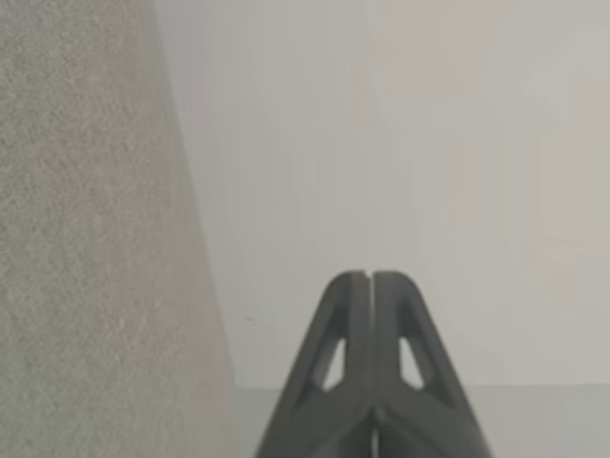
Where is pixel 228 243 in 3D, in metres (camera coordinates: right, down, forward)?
(-0.076, 0.013, 0.769)

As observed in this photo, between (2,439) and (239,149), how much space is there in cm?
48.5

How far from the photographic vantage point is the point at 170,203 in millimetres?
395

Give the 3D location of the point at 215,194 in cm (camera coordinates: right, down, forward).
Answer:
(-8.7, -3.6, 74.3)

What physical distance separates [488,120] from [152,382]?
37.5cm

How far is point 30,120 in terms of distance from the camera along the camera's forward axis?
0.845 ft

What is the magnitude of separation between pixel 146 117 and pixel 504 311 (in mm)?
486

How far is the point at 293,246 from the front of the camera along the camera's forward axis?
0.748 meters

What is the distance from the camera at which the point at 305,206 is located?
0.718 m

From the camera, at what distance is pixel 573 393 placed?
79.8 centimetres

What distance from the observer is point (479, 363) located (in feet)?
2.619

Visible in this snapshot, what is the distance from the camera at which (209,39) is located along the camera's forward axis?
640 mm

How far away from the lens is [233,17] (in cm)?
61.9

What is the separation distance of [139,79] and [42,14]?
9.3 centimetres

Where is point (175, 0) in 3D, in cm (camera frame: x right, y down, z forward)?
(-11.2, -20.0, 63.5)

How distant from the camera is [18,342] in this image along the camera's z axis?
0.814 ft
